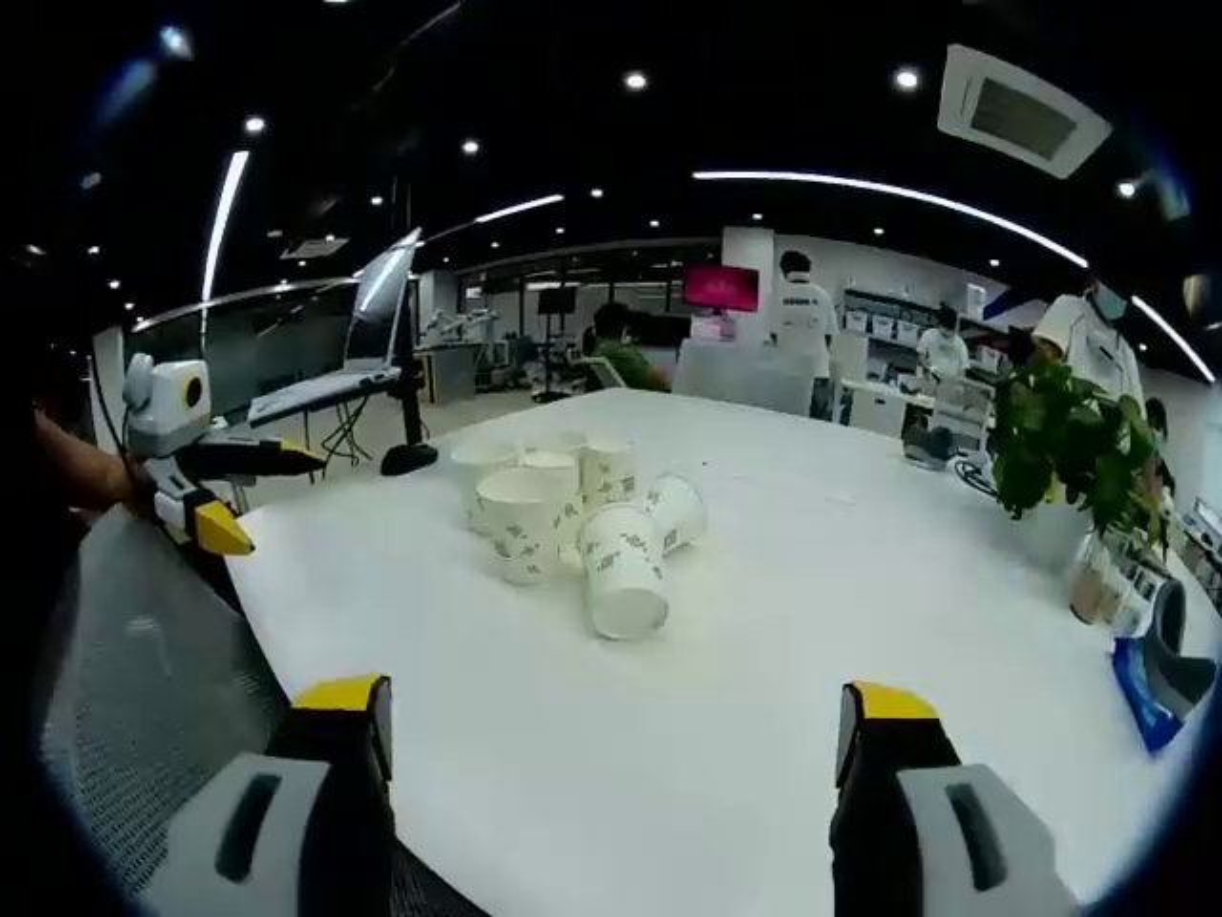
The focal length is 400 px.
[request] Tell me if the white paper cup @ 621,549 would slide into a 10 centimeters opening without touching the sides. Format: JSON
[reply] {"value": true}
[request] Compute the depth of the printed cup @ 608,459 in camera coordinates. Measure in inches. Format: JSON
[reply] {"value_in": 16.1}
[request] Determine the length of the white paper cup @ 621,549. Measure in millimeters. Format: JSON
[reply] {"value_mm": 100}
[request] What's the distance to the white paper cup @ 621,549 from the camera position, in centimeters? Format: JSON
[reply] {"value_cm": 28.0}
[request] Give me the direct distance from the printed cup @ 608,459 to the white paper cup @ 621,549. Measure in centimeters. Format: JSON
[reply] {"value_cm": 14.8}
